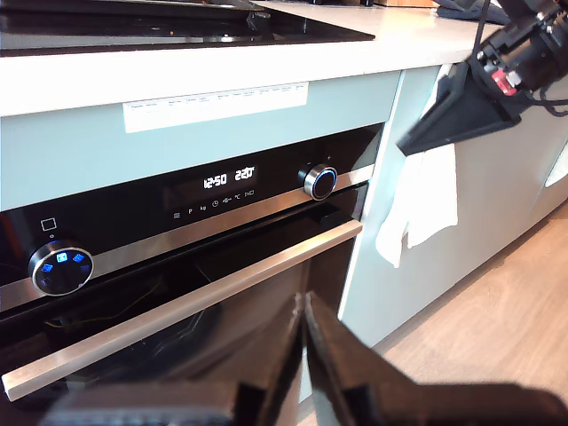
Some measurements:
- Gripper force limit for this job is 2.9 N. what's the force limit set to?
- 2.9 N
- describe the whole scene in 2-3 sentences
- A kitchen counter with a black cooktop sits above a built-in oven that has two round knobs, a lit panel and a long metal handle. On the right, a dark gripper is next to a white cloth hanging against the pale blue-green cabinet side. Blurry dark gripper fingers show at the bottom, and the floor is light wood.
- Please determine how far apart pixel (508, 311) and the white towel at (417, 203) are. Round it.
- ~38 inches
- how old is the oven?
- Can't tell from the photo.
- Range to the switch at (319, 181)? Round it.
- ~21 inches
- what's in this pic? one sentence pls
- A built-in black and steel oven under a countertop, with a robot gripper holding or hovering by a white cloth on the right.
